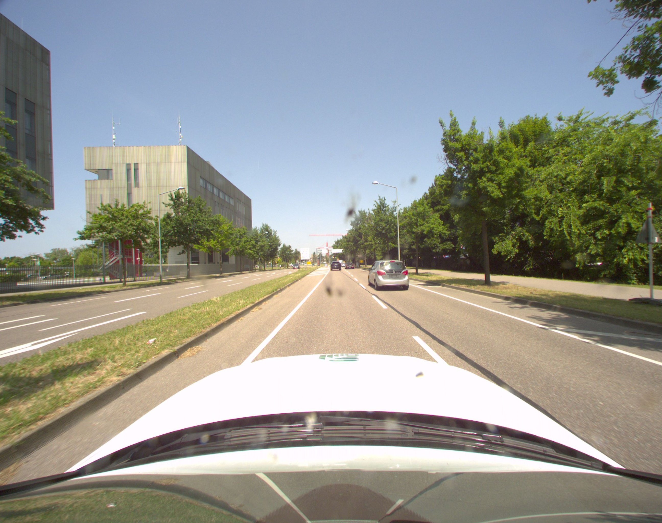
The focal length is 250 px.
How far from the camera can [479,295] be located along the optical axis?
10.4 m

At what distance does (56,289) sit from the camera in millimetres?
21856

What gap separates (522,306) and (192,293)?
1509 cm

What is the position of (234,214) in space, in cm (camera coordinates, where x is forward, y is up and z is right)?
(6700, 1219, -2749)

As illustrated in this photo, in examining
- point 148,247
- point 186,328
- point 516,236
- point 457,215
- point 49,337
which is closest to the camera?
point 186,328

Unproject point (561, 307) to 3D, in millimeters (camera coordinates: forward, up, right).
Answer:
(6998, -1315, 6376)

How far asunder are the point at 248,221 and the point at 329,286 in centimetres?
7100

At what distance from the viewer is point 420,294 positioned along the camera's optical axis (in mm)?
11119

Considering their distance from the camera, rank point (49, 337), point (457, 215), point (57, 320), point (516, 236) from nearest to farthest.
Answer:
point (49, 337), point (57, 320), point (457, 215), point (516, 236)

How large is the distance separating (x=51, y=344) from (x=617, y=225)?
2193cm

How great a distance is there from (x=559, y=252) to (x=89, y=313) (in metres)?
24.6

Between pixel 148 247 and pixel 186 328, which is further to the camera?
pixel 148 247

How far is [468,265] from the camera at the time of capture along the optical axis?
33.8 meters

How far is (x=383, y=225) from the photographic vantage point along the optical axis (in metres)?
29.0

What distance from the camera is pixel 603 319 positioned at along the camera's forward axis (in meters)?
5.93

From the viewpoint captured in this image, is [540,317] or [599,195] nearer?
[540,317]

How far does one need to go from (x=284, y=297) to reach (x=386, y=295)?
448cm

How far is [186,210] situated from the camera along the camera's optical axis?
103ft

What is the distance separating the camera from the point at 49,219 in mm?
15290

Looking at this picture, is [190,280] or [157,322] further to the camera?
[190,280]

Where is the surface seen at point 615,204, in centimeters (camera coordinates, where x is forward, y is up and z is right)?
(1307, 287, 1478)

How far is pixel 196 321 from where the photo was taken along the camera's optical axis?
5664mm

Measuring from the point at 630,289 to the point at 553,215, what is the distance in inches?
324
